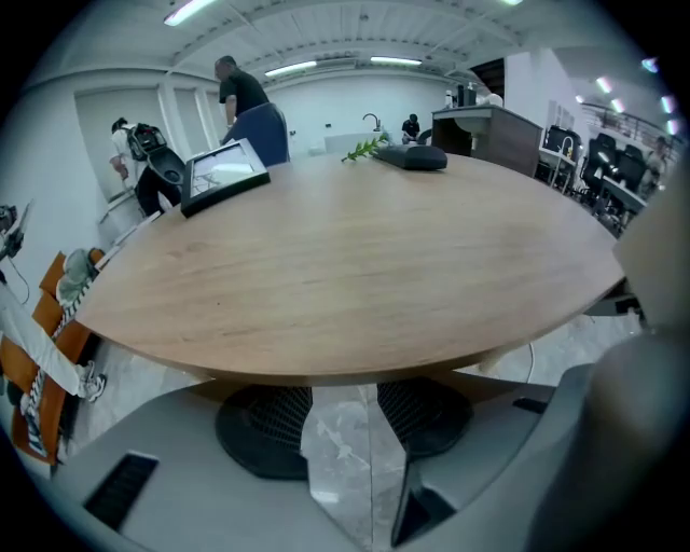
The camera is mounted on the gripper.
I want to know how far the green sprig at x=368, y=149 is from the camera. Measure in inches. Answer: 7.5 inches.
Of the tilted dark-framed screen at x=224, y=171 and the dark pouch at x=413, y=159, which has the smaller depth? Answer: The dark pouch.
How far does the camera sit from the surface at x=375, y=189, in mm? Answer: 98 millimeters.
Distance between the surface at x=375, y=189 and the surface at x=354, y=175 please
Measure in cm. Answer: 5.1 centimeters.
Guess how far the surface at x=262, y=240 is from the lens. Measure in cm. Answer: 6.5 centimeters.
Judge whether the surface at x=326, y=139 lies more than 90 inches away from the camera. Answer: Nope.
